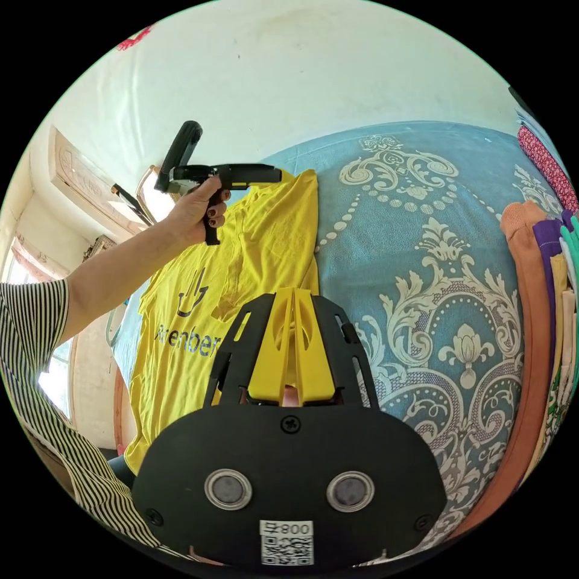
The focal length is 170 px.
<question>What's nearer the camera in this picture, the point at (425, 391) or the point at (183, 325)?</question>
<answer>The point at (425, 391).</answer>
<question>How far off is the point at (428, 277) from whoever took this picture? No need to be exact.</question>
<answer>17 cm.</answer>
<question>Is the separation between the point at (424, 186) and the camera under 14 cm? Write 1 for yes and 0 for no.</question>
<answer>0</answer>
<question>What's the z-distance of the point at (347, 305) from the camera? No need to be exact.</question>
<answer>21 cm.</answer>
